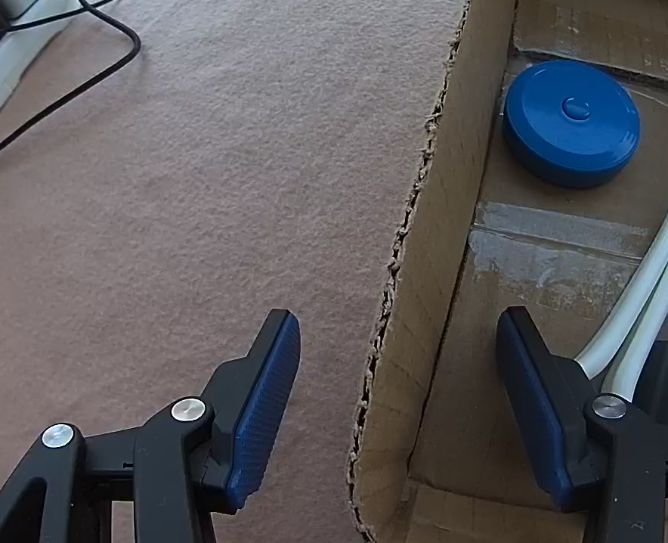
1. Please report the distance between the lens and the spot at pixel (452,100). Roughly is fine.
Depth: 10 cm.
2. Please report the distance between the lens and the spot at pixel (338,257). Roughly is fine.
Depth: 15 cm.
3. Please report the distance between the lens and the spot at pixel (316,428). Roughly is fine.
Depth: 13 cm.
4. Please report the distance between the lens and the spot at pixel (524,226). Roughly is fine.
Depth: 14 cm.
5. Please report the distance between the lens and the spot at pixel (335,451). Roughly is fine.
Depth: 13 cm.
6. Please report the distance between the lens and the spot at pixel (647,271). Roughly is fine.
Depth: 11 cm.
